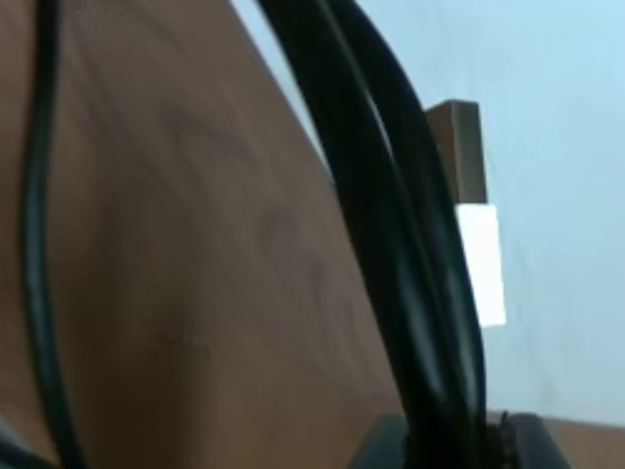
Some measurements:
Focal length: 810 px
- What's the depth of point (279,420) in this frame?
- About 68.9 centimetres.
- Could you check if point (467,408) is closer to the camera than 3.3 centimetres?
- No.
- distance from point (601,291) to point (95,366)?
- About 47.0 centimetres.
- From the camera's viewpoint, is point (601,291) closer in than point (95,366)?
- No.
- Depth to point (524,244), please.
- About 72.5 centimetres.
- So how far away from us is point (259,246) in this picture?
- About 64.7 centimetres.
